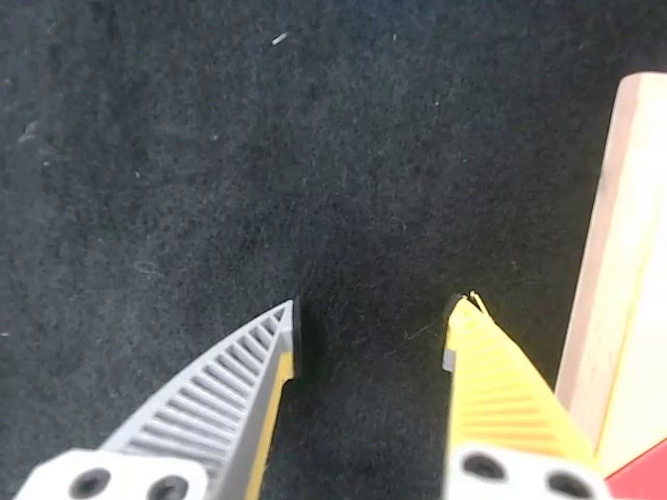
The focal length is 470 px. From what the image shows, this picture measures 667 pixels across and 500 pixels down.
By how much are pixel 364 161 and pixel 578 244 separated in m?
0.068

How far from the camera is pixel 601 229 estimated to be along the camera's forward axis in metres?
0.137

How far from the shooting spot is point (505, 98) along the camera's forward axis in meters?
0.135

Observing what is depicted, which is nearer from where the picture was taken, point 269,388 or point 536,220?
point 269,388

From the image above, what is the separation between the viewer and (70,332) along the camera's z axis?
0.138 metres

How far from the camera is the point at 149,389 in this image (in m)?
0.141

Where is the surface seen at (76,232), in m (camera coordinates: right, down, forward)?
(-0.069, -0.003, 0.134)

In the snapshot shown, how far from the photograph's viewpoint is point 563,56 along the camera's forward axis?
0.134 meters

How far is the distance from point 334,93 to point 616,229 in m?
0.087

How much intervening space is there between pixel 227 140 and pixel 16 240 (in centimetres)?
6.6

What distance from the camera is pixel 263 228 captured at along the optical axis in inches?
5.36

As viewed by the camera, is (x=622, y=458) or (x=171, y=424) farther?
(x=622, y=458)

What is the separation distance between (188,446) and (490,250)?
0.099 meters

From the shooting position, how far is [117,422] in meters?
0.142

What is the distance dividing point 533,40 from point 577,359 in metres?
0.093

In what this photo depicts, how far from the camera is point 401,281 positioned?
141 mm

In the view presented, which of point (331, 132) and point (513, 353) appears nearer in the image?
point (513, 353)

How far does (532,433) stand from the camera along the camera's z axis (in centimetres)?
8.0

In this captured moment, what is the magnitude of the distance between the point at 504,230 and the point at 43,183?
132 millimetres

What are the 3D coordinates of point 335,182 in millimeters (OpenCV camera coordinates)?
(4, -18, 135)

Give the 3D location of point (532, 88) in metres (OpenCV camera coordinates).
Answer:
(0.059, -0.044, 0.135)
